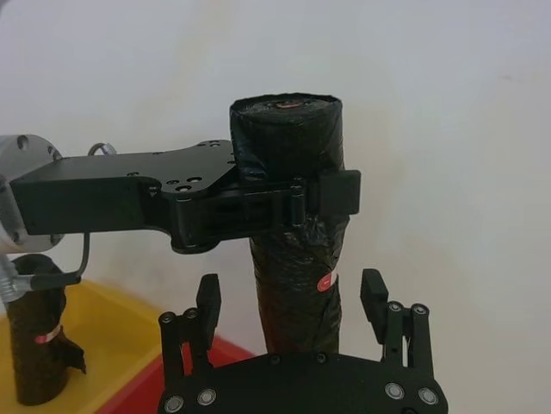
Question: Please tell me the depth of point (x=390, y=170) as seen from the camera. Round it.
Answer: 26 centimetres

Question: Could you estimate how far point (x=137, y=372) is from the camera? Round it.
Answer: 33 centimetres

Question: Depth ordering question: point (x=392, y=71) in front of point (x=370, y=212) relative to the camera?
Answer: yes

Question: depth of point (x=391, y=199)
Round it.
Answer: 27 centimetres

